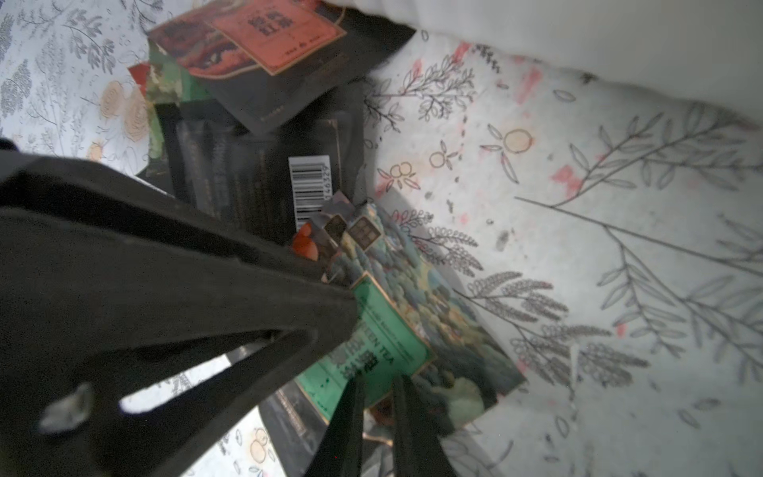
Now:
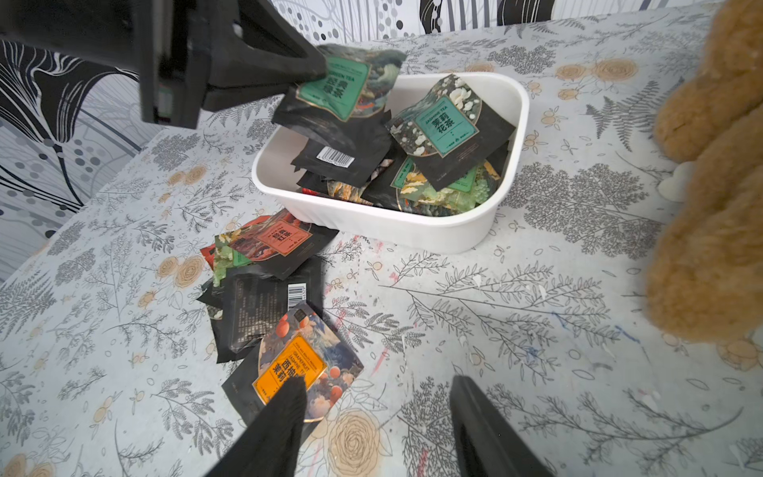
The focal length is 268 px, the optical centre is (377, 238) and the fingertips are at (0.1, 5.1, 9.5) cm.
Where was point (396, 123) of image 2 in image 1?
out of view
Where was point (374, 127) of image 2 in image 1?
out of view
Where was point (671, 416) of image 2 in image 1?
out of view
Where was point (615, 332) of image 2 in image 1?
out of view
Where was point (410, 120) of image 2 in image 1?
out of view
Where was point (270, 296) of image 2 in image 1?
[255, 183]
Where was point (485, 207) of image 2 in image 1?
out of view
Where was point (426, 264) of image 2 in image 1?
[691, 156]
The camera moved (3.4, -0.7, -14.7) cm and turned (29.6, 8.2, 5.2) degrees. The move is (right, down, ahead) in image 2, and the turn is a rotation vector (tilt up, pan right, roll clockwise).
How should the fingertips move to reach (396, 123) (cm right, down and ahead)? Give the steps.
In image 1: out of view, so can't triangulate
Estimated depth ≈ 25.7 cm
Right of the camera ≈ 1.8 cm
Down from the camera ≈ -10.3 cm
From the fingertips = (right, down, depth) - fingertips = (1.8, -10.3, 25.7) - (0.1, 5.1, 9.5) = (1.7, -15.4, 16.2) cm
If I closed now, would that point be between the fingertips? no
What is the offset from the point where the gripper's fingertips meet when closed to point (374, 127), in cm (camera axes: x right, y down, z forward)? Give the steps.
In image 1: out of view, so can't triangulate
Estimated depth ≈ 25.1 cm
Right of the camera ≈ -0.3 cm
Down from the camera ≈ -9.8 cm
From the fingertips = (right, down, depth) - fingertips = (-0.3, -9.8, 25.1) - (0.1, 5.1, 9.5) = (-0.4, -14.9, 15.6) cm
If I closed now, would that point be between the fingertips? no
